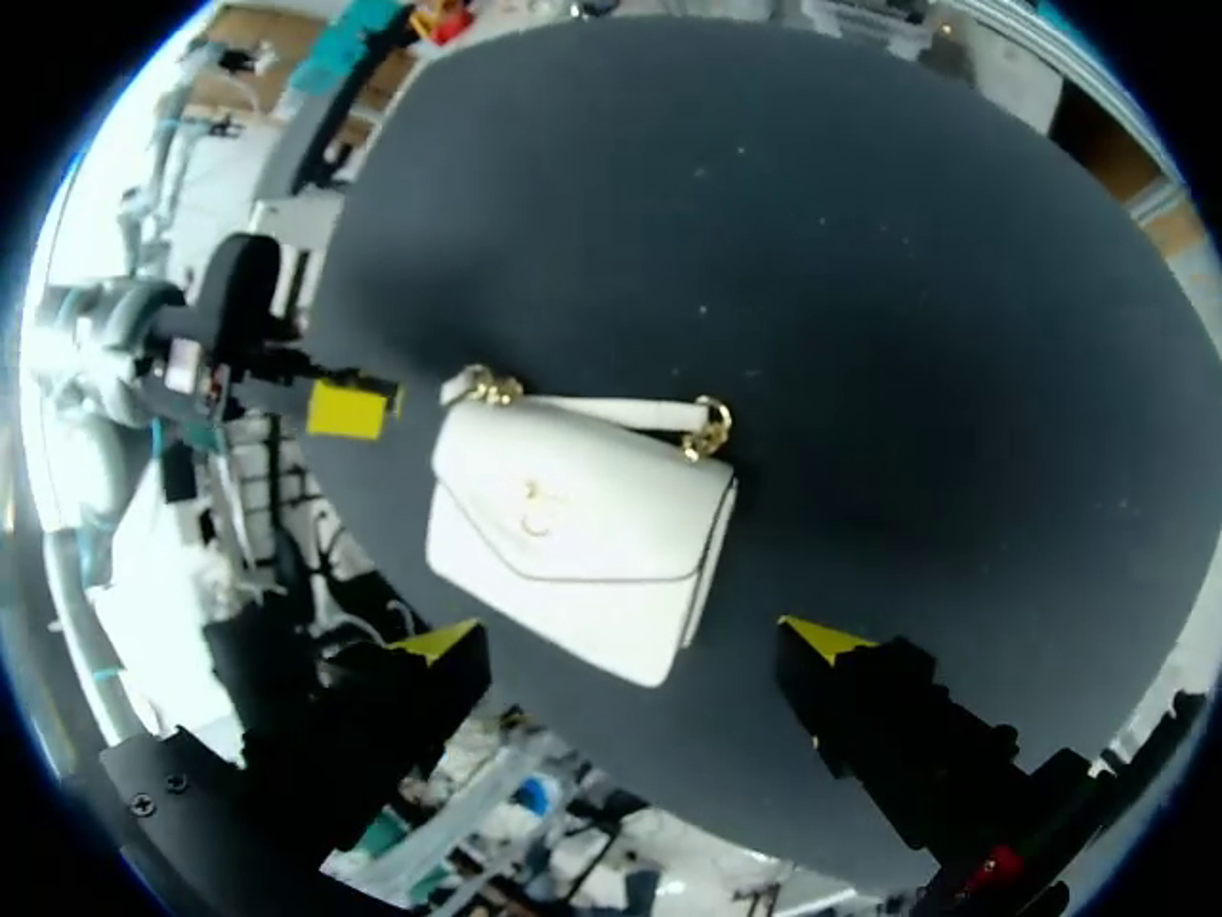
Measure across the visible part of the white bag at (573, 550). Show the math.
Actual size ≈ 16.1 cm
Edge pixels: (561, 646), (594, 400)
Size in the image = √((594 - 561)² + (646 - 400)²) = 248 px
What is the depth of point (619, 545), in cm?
21.2
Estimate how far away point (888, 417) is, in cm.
19.5
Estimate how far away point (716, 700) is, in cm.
26.1
